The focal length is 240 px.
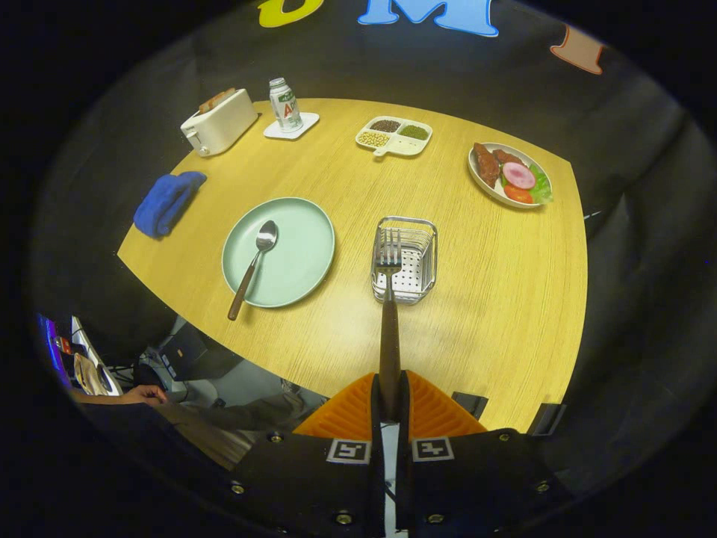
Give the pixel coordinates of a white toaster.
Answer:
(219,121)

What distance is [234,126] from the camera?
52.3 centimetres

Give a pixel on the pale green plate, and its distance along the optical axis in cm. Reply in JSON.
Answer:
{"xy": [298, 250], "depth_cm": 40.6}

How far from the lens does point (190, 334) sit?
80.3cm

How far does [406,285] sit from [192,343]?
0.932 meters

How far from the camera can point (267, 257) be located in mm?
409

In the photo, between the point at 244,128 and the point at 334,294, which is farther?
the point at 244,128

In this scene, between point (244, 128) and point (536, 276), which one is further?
point (244, 128)

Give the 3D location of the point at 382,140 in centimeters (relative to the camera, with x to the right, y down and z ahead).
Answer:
(4.6, -33.7, 48.5)

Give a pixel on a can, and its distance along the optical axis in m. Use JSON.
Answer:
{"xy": [285, 105], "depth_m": 0.455}

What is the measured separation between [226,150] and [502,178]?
73.0 centimetres

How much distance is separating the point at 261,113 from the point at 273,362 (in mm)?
873

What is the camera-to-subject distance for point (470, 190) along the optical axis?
42.8cm

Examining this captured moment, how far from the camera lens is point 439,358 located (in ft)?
1.032

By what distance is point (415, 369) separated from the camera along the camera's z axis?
0.313 m

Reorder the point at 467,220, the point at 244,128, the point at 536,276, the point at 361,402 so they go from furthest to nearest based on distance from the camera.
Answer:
the point at 244,128 → the point at 467,220 → the point at 536,276 → the point at 361,402

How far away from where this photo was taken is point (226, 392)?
111.8cm

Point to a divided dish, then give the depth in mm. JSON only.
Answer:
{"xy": [393, 137], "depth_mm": 487}

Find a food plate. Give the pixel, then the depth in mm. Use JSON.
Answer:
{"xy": [509, 175], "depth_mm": 405}

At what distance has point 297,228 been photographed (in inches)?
16.53

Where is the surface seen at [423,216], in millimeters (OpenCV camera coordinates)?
(112, -108, 413)

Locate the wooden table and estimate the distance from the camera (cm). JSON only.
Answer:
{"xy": [484, 314], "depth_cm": 33.0}

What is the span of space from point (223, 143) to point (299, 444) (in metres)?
0.756
